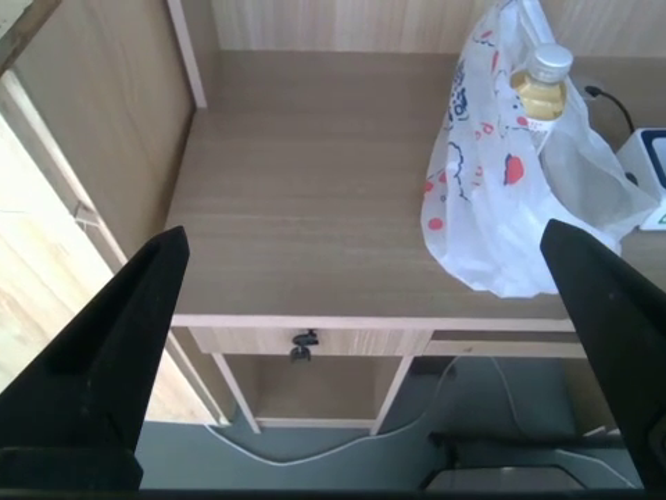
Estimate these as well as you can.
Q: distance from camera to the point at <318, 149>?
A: About 24.6 inches.
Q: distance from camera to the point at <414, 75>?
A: About 28.6 inches.
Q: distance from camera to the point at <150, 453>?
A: About 41.5 inches.
